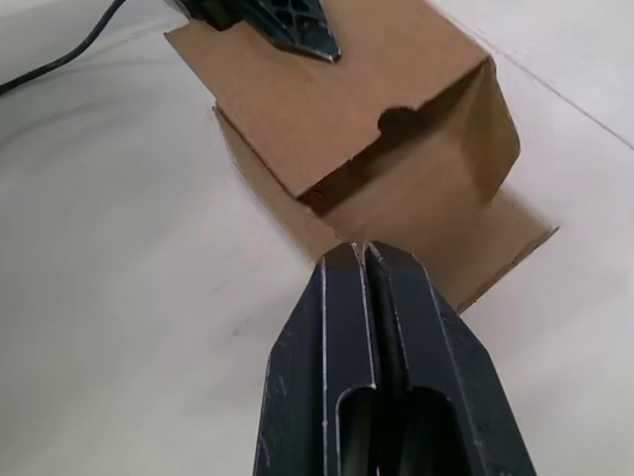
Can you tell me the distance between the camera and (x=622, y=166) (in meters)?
0.269

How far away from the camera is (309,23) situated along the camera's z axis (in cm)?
18.9

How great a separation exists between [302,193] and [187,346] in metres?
0.100

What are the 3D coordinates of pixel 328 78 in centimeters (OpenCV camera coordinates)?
(0.4, -6.2, 18.3)

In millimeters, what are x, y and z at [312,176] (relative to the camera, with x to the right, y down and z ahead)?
(-2, -22, 167)

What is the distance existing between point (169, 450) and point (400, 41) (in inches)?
7.52

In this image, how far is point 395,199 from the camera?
0.247 meters

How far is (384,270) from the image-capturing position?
0.260ft

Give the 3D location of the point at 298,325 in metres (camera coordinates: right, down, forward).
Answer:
(-0.003, 0.013, 0.070)

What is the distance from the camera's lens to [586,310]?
0.216m

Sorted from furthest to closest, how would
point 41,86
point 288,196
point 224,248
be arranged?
point 41,86, point 224,248, point 288,196

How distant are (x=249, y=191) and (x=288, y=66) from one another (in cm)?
9.3

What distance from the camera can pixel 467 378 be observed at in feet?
0.206

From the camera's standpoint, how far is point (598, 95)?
30.6 cm

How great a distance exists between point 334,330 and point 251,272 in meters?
0.175

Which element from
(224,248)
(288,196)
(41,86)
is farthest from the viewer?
(41,86)

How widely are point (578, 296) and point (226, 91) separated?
0.185m

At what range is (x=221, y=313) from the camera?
225 mm

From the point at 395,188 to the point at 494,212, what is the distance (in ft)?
0.173

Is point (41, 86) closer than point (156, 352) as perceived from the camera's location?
No

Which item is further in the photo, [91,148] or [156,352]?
[91,148]

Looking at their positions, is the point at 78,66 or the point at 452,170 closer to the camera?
the point at 452,170

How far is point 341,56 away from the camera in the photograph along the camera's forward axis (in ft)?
0.614
